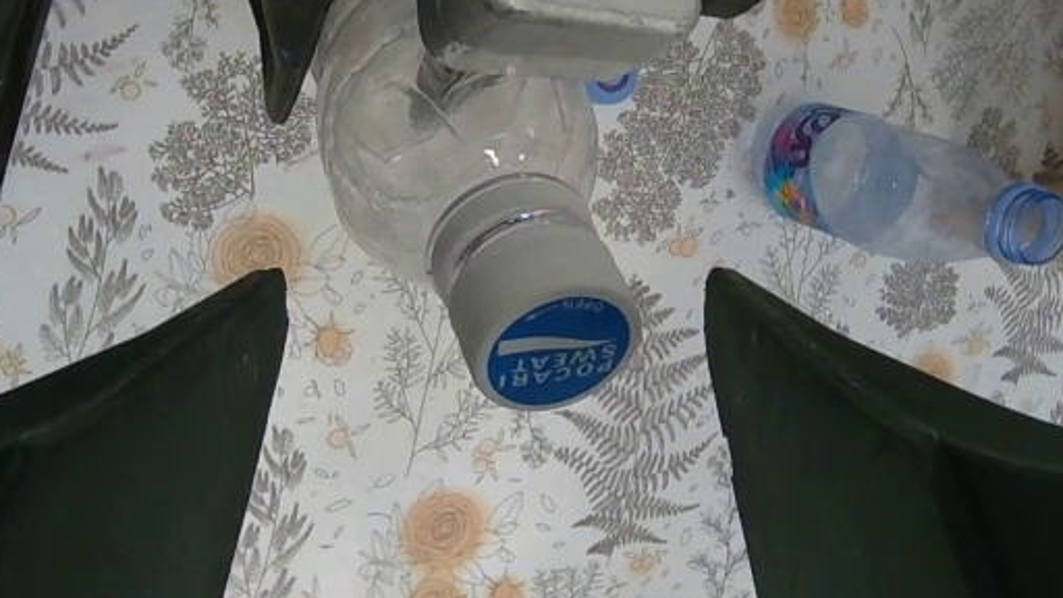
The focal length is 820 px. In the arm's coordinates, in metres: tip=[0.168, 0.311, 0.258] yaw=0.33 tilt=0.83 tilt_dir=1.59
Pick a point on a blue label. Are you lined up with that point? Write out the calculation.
Blue label: at (557, 351)
Spot straight below the gripper: (493, 288)
Offset right in the image ≈ 0.004 m
Offset up in the image ≈ -0.007 m
Image right, in the arm's axes = (cos(yaw), sin(yaw)) = (cos(0.33), sin(0.33)) = (0.946, 0.324)
Image up, in the arm's axes = (-sin(yaw), cos(yaw)) = (-0.324, 0.946)
Move = offset right * image right + offset up * image up = 0.004 * (0.946, 0.324) + (-0.007) * (-0.324, 0.946) = (0.006, -0.005) m
Target = tip + move = (0.168, 0.311) + (0.006, -0.005) = (0.174, 0.306) m
Distance to move = sqrt(0.006^2 + (-0.005)^2) = 0.008 m
Lined up (within 0.02 m)? 0.008 < 0.02, so yes
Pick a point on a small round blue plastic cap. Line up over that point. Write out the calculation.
Small round blue plastic cap: at (1028, 221)
Spot straight below the gripper: (493, 288)
Offset right in the image ≈ 0.239 m
Offset up in the image ≈ -0.008 m, ignoring height (the point only appears above the landing spot because of the viewpoint)
Image right, in the arm's axes = (cos(yaw), sin(yaw)) = (cos(0.33), sin(0.33)) = (0.946, 0.324)
Image up, in the arm's axes = (-sin(yaw), cos(yaw)) = (-0.324, 0.946)
Move = offset right * image right + offset up * image up = 0.239 * (0.946, 0.324) + (-0.008) * (-0.324, 0.946) = (0.229, 0.070) m
Target = tip + move = (0.168, 0.311) + (0.229, 0.070) = (0.397, 0.381) m
Distance to move = sqrt(0.229^2 + 0.070^2) = 0.239 m
Lined up to begin with (within 0.02 m)? 0.239 >= 0.02, so no
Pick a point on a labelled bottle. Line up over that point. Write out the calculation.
Labelled bottle: at (904, 194)
Spot straight below the gripper: (493, 288)
Offset right in the image ≈ 0.223 m
Offset up in the image ≈ -0.002 m
Image right, in the arm's axes = (cos(yaw), sin(yaw)) = (cos(0.33), sin(0.33)) = (0.946, 0.324)
Image up, in the arm's axes = (-sin(yaw), cos(yaw)) = (-0.324, 0.946)
Move = offset right * image right + offset up * image up = 0.223 * (0.946, 0.324) + (-0.002) * (-0.324, 0.946) = (0.212, 0.070) m
Target = tip + move = (0.168, 0.311) + (0.212, 0.070) = (0.380, 0.381) m
Distance to move = sqrt(0.212^2 + 0.070^2) = 0.223 m
Lined up to begin with (within 0.02 m)? 0.223 >= 0.02, so no
